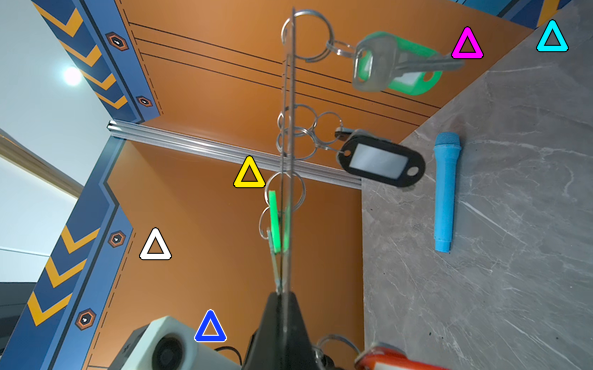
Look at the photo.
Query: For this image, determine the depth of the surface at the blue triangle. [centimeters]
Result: 69.5 cm.
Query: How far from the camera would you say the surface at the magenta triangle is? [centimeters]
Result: 44.8 cm.
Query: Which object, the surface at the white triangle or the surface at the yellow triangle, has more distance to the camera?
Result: The surface at the yellow triangle.
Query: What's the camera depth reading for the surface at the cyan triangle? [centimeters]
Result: 39.2 cm.
